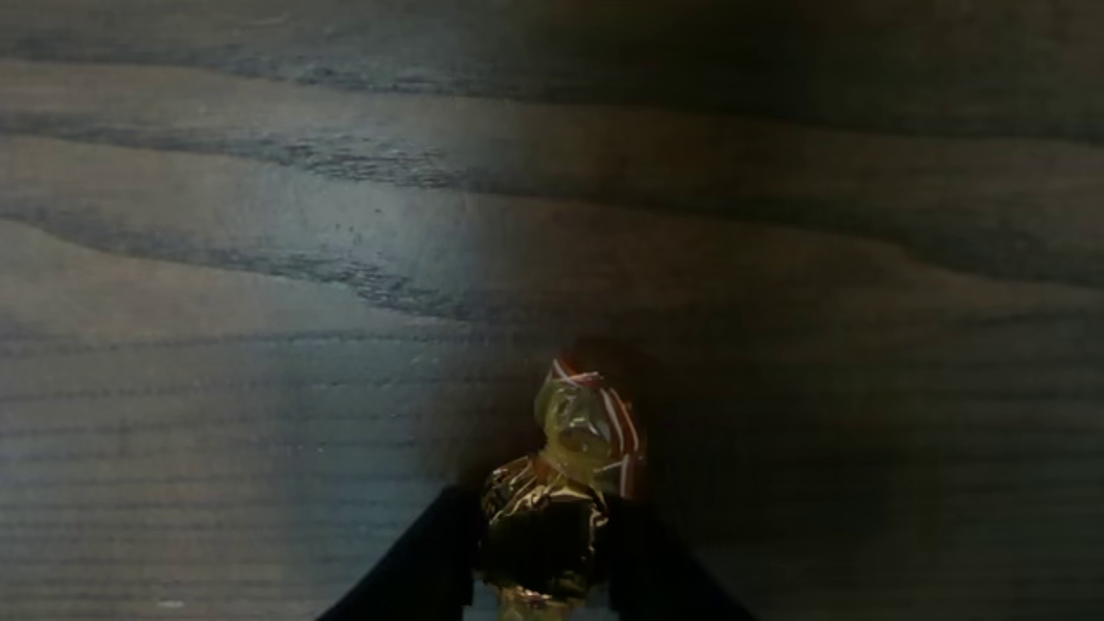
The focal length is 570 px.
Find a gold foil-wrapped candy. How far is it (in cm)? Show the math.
Location: (542, 561)
Edge pixels: (493, 471), (607, 515)
Apparent size = √((607 - 493)² + (515 - 471)²) = 122 px
Real size ≈ 1.9 cm
Distance = focal length · real size / apparent size = 570 · 1.9 / 122 = 8.9 cm
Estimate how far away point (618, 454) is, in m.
0.082
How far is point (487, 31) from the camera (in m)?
0.077
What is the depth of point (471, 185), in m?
0.082
